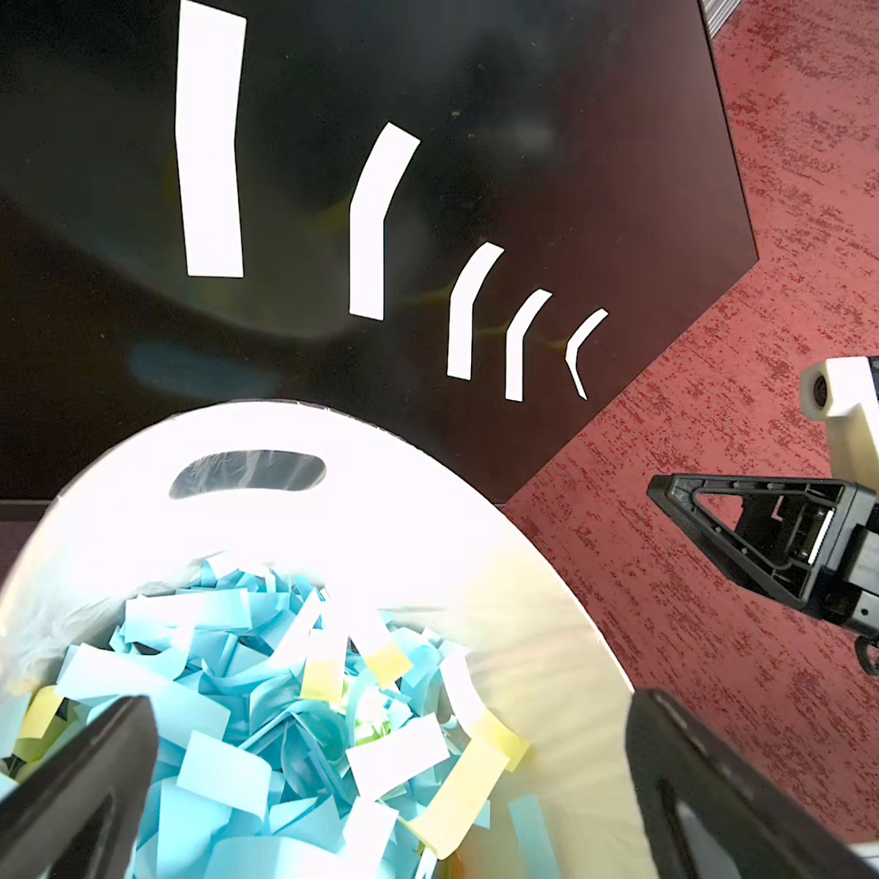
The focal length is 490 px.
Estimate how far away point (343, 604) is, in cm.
27.2
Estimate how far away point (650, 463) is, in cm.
79.1
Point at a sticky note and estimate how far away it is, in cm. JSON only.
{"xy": [223, 773], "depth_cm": 18.3}
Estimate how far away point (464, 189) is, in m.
0.236
